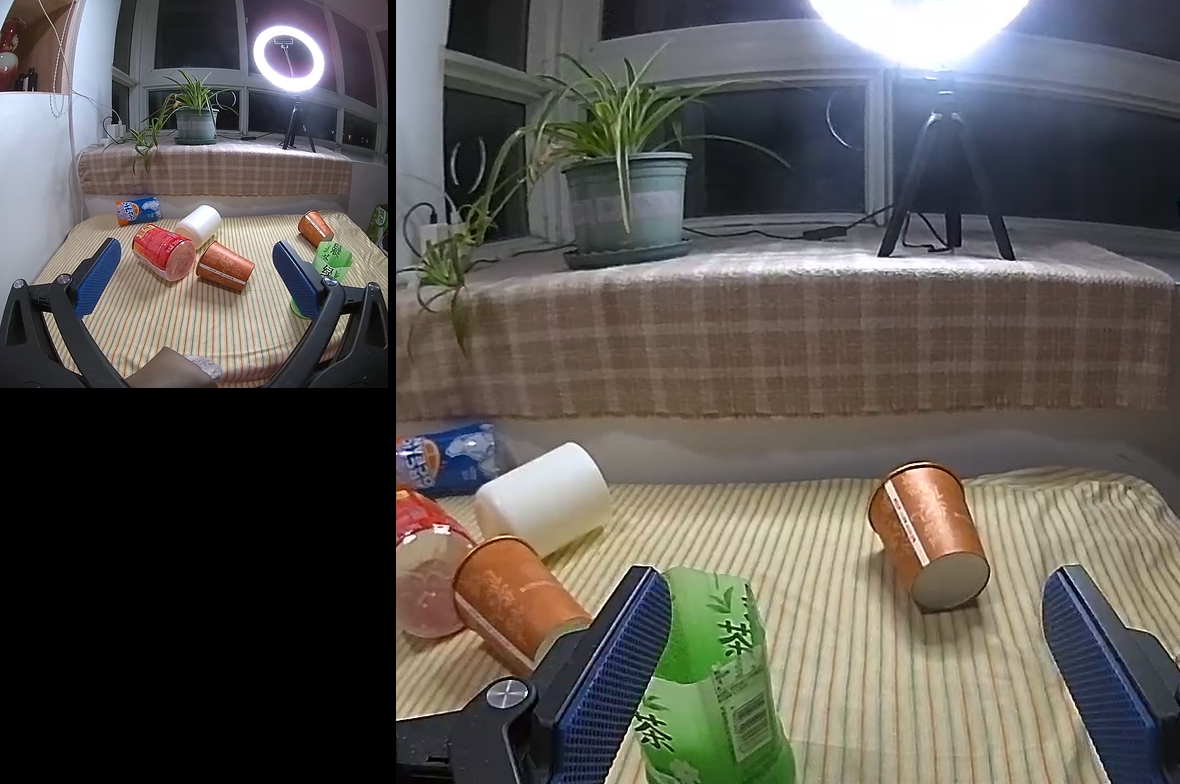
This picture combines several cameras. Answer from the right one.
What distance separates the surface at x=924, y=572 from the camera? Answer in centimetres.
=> 32.7 cm
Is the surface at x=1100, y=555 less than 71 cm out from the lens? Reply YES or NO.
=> YES
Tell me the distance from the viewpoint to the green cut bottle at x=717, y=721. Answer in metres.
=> 0.172 m
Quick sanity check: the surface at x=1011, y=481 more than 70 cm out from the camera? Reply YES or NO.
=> NO
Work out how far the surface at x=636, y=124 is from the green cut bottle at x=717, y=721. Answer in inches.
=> 22.2 in
